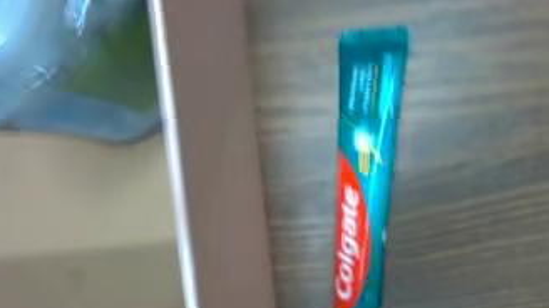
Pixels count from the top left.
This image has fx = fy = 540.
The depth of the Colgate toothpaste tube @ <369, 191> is 23.8 cm.
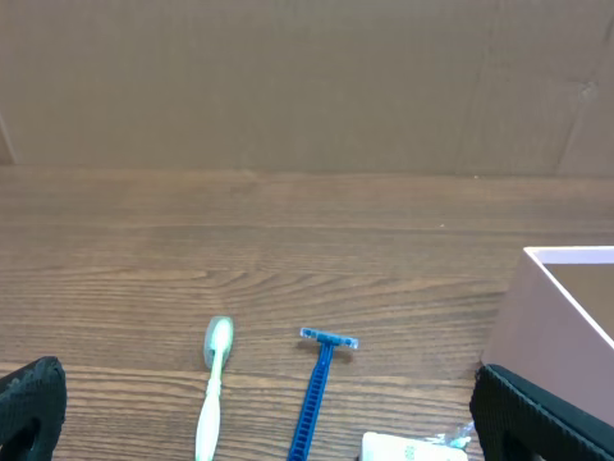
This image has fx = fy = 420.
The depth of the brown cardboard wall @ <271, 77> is 54.5 cm.
